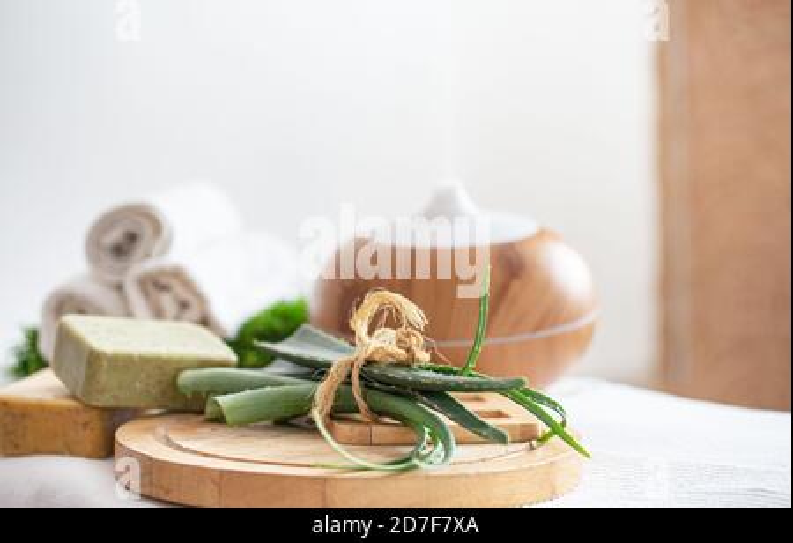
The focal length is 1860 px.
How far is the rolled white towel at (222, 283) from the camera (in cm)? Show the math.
Endpoints: (130, 314), (298, 263)
Real size ≈ 10.3 cm
Size in pixels = sqrt((298 - 130)^2 + (314 - 263)^2) = 176 px
Depth = focal length * real size / size in pixels = 1860 * 10.3 / 176 = 108.9 cm
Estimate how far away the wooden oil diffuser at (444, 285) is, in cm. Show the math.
Endpoints: (327, 260), (595, 330)
Real size ≈ 12.9 cm
Size in pixels = sqrt((595 - 327)^2 + (330 - 260)^2) = 277 px
Depth = focal length * real size / size in pixels = 1860 * 12.9 / 277 = 86.6 cm
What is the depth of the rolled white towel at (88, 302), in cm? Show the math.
Endpoints: (38, 348), (122, 298)
Real size ≈ 5.9 cm
Size in pixels = sqrt((122 - 38)^2 + (348 - 298)^2) = 98 px
Depth = focal length * real size / size in pixels = 1860 * 5.9 / 98 = 112.0 cm
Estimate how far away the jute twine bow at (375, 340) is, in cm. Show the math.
Endpoints: (387, 290), (325, 423)
Real size ≈ 5.9 cm
Size in pixels = sqrt((387 - 325)^2 + (423 - 290)^2) = 147 px
Depth = focal length * real size / size in pixels = 1860 * 5.9 / 147 = 74.7 cm
